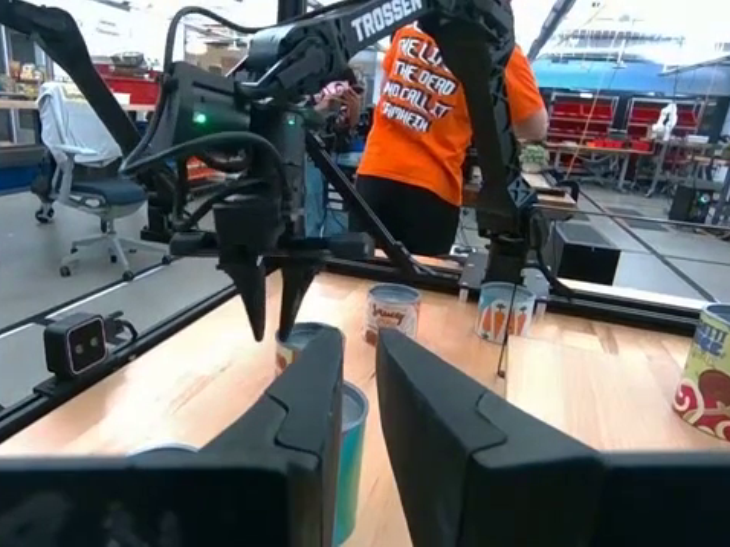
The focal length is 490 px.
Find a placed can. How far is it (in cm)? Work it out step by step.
Position in the image: (391, 300)
Edges: (367, 313), (417, 313)
Span in the image = 417 - 367 = 50 px
Physical span ≈ 5.8 cm
Depth = focal length · physical span / span in the image = 490 · 5.8 / 50 = 56.8 cm
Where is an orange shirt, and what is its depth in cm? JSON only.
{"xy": [419, 139], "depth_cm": 123.4}
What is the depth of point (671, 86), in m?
4.180
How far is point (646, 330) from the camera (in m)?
0.654
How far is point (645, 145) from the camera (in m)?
4.280
